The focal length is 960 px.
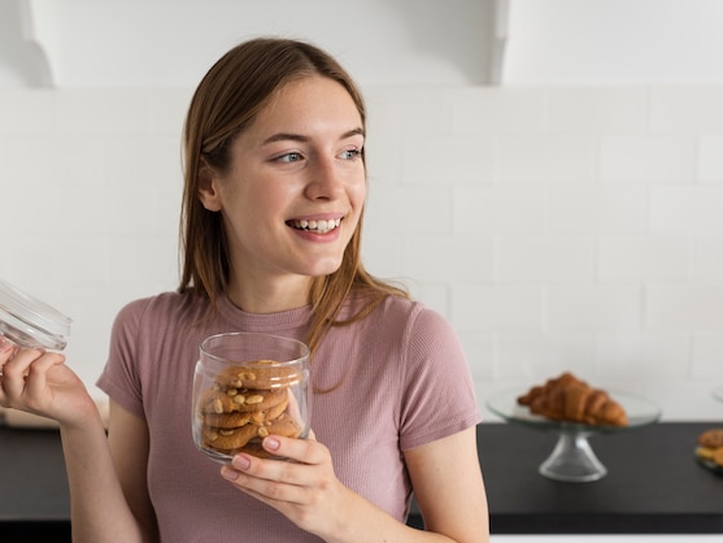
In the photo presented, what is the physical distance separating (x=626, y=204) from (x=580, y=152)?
0.50 ft

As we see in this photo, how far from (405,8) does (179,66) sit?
0.50 m

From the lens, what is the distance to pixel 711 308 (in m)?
2.15

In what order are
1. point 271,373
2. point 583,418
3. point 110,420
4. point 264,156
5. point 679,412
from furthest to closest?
point 679,412 → point 583,418 → point 110,420 → point 264,156 → point 271,373

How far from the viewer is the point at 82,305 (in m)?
2.14

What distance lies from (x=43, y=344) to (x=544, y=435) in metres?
1.37

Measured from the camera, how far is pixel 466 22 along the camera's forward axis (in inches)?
80.7

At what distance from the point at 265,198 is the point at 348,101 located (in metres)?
0.16

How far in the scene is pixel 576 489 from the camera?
1.80m

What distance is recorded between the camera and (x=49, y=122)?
210cm

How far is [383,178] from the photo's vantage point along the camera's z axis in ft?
6.90

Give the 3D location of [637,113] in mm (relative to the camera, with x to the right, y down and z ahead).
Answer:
(600, -342, 2089)

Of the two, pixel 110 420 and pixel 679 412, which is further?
pixel 679 412

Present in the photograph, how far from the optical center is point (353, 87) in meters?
1.20

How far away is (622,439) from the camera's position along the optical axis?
6.91 ft

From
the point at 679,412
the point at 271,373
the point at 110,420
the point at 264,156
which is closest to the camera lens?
the point at 271,373

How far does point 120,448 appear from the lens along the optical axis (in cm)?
131

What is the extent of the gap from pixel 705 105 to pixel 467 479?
1284mm

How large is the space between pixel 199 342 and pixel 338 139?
35 centimetres

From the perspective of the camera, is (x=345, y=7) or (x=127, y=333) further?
(x=345, y=7)

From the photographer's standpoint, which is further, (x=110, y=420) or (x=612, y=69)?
(x=612, y=69)

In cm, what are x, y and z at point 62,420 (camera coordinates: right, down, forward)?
(-35, 17, 111)

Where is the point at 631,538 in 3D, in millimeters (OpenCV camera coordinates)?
(476, 470, 1697)
